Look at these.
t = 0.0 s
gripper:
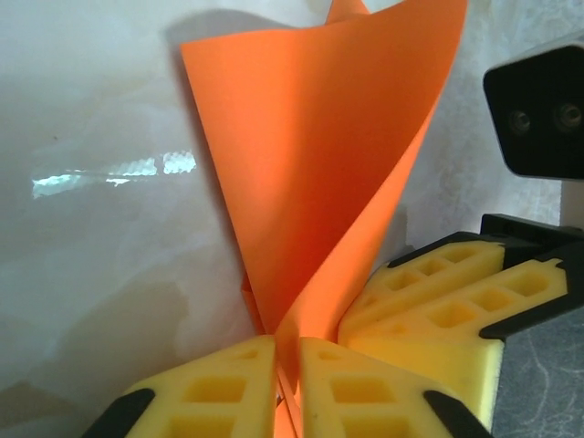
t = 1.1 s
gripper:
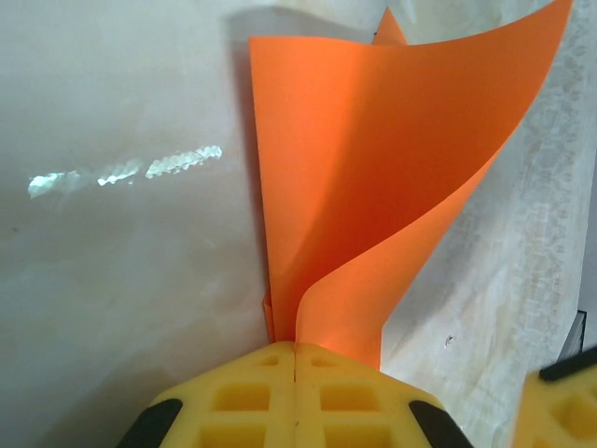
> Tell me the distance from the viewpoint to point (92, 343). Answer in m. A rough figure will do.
Approximately 0.06 metres.
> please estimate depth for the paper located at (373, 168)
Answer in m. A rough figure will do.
Approximately 0.09 metres.
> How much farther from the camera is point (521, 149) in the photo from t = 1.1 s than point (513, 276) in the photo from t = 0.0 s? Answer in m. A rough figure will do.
0.13 metres.
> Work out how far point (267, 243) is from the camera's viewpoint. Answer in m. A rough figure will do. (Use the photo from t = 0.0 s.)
Approximately 0.09 metres.
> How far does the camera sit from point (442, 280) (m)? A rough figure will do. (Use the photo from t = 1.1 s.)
Approximately 0.16 metres.
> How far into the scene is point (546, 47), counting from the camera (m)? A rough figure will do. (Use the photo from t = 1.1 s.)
Approximately 0.08 metres.
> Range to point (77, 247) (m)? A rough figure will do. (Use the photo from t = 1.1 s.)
Approximately 0.06 metres.
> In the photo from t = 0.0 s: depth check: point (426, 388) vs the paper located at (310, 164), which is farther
The paper located at (310, 164).
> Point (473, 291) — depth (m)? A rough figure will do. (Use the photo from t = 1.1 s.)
Approximately 0.20 metres.
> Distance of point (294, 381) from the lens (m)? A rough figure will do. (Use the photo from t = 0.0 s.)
Approximately 0.10 metres.
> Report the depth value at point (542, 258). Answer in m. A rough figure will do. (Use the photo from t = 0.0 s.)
Approximately 0.10 metres.
